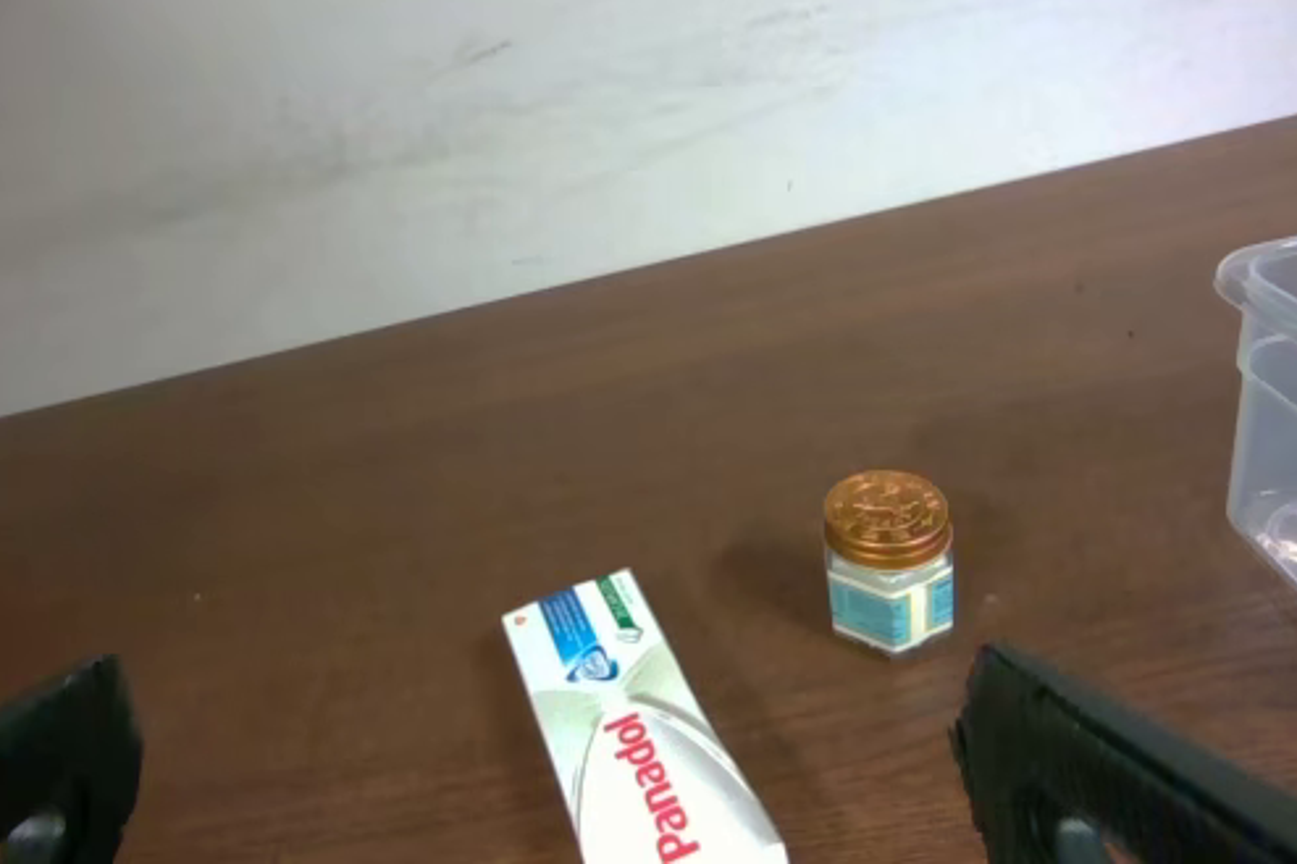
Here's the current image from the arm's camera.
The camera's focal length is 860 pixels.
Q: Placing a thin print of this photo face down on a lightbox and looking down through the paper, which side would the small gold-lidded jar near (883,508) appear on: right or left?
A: Left
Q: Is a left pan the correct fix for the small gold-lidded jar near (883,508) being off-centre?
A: No
